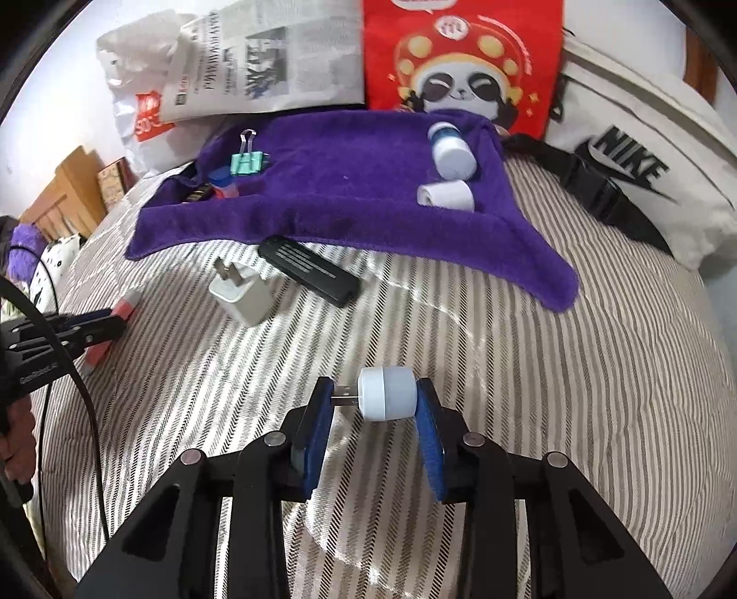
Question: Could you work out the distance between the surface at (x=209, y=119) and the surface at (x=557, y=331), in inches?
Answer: Just about 19.4 in.

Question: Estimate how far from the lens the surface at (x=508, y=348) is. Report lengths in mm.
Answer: About 143 mm from the camera.

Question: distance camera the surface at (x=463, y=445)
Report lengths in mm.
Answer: Looks like 74 mm.

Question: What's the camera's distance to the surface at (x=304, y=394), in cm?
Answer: Around 13.6 cm.

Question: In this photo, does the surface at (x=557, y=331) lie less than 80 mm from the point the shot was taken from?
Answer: no

